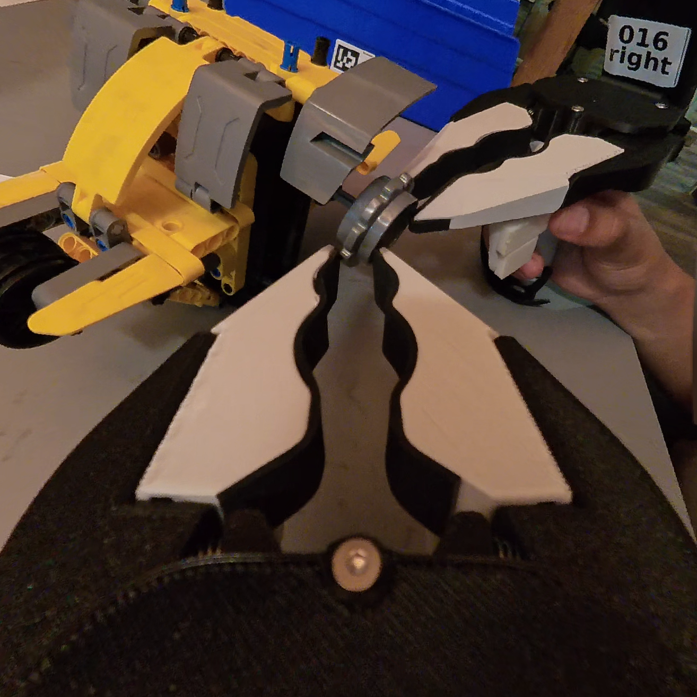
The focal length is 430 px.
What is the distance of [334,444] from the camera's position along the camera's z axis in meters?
0.195

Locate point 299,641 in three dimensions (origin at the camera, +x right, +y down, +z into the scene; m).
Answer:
(-0.005, 0.031, 0.050)

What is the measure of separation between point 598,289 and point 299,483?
0.863ft

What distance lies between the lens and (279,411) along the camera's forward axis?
0.079m

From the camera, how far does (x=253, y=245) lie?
7.01 inches

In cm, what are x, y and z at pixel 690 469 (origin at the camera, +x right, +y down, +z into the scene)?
(19.3, 6.6, 24.3)

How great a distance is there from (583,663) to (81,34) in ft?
0.617

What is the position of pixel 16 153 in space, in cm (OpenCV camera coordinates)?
(-19.2, -11.5, 24.3)

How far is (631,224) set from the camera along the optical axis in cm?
21.6

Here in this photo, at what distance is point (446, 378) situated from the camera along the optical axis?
0.085 metres

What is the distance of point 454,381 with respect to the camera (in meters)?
0.084

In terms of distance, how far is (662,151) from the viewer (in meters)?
0.170

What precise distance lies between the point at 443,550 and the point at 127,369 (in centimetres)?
16.8

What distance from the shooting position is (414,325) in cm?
9.8

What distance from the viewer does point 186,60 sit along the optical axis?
122 millimetres
